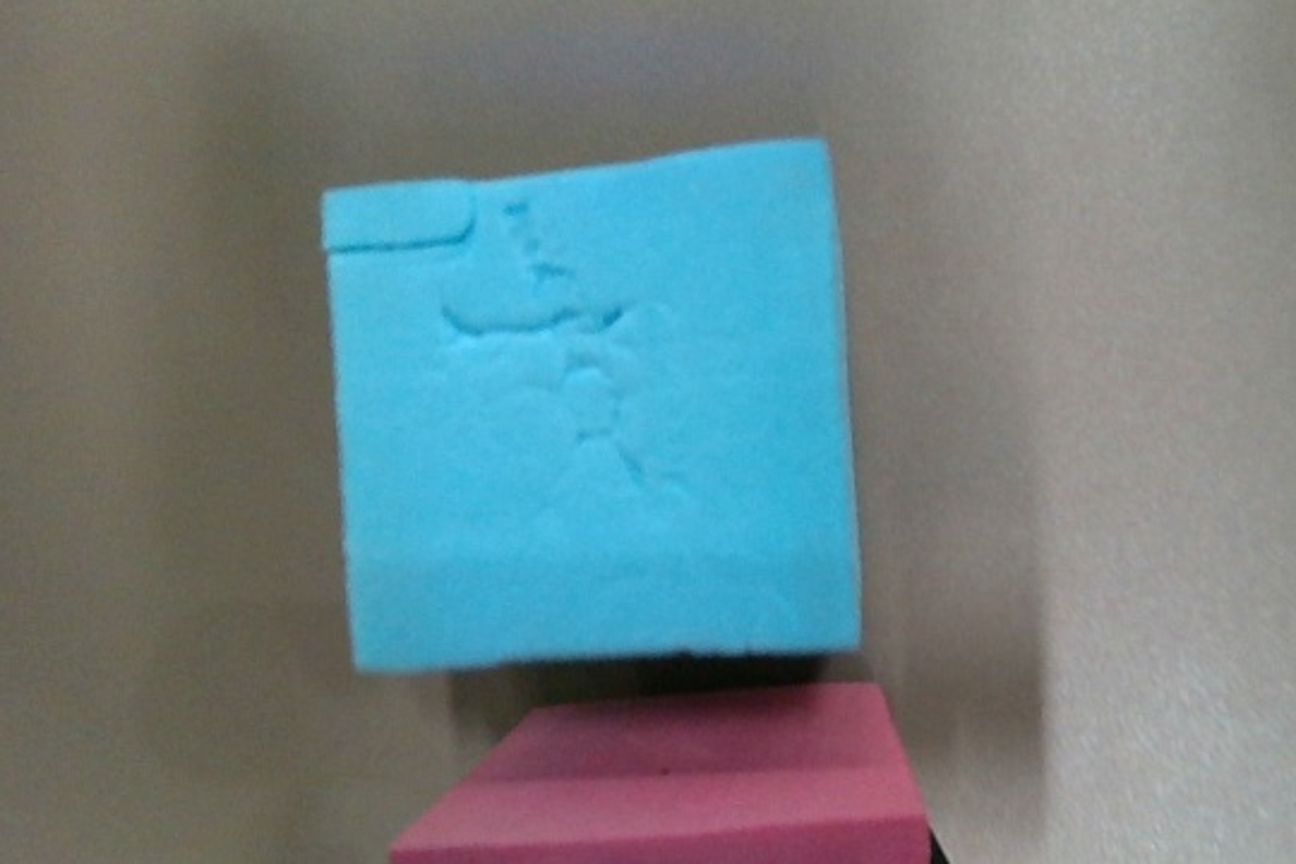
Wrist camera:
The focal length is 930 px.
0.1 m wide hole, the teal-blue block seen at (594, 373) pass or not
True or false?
True.
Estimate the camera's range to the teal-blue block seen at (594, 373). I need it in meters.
0.108 m.
